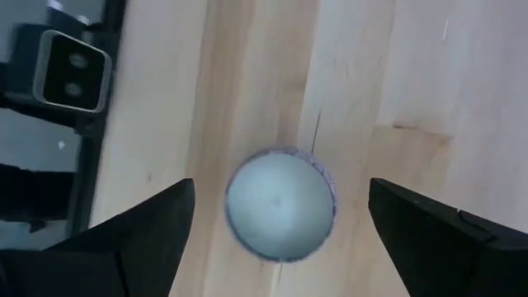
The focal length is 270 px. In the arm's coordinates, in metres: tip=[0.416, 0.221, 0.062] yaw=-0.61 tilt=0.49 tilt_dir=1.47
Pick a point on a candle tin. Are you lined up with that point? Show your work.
Candle tin: pixel (280, 215)
Where the gripper would land: (298, 188)
Gap right in the picture ≈ -0.009 m
Gap up in the picture ≈ -0.015 m
Picture right, in the arm's axes = (cos(yaw), sin(yaw)) = (cos(-0.61), sin(-0.61)) = (0.820, -0.573)
Picture up, in the arm's axes = (-sin(yaw), cos(yaw)) = (0.573, 0.820)
Move = gap right × picture right + gap up × picture up = -0.009 × (0.820, -0.573) + (-0.015) × (0.573, 0.820) = (-0.016, -0.007) m
Goal = tip + move = (0.416, 0.221) + (-0.016, -0.007) = (0.400, 0.214) m
Length of the move = √((-0.016)² + (-0.007)²) = 0.017 m
Lined up (within 0.02 m)? 0.017 < 0.02, so yes
